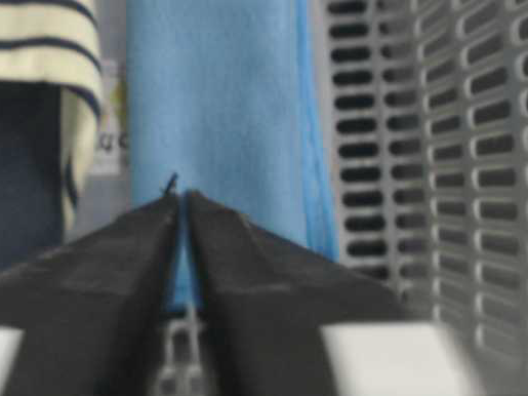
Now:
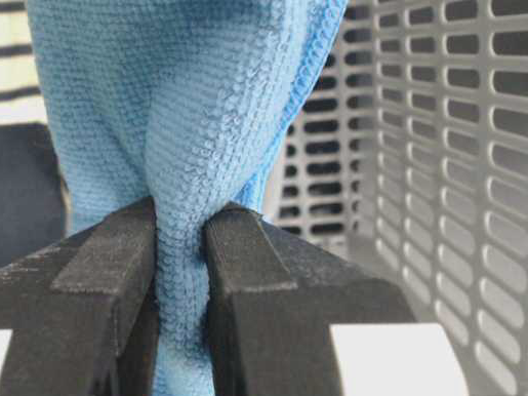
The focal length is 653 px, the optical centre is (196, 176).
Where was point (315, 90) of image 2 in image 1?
[358, 109]
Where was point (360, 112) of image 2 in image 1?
[409, 133]
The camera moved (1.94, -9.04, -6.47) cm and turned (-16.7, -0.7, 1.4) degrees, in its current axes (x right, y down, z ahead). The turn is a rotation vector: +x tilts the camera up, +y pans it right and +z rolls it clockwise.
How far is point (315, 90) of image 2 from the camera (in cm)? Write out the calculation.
Same point in image 1: (358, 109)
Lens distortion: small
With the camera's turn undone = (358, 109) rotated by (16.7, 0.7, -1.4) degrees = (375, -100)
Shift in y = -100 - 90 = -190 px
Pixels from centre = -100 - 176 = -276 px
Depth = (focal length * move down - pixels from centre * move ahead) / shift = (653 * (-9.04) - (-276) * (-6.47)) / (-190) = (-5903.12 - 1785.72) / (-190) = -7688.84 / (-190) = 40.5 cm
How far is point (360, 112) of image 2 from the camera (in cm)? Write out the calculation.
Same point in image 1: (409, 133)
Lens distortion: small
With the camera's turn undone = (409, 133) rotated by (16.7, 0.7, -1.4) degrees = (429, -74)
Shift in y = -74 - 112 = -186 px
Pixels from centre = -74 - 176 = -250 px
Depth = (focal length * move down - pixels from centre * move ahead) / shift = (653 * (-9.04) - (-250) * (-6.47)) / (-186) = (-5903.12 - 1617.5) / (-186) = -7520.62 / (-186) = 40.4 cm
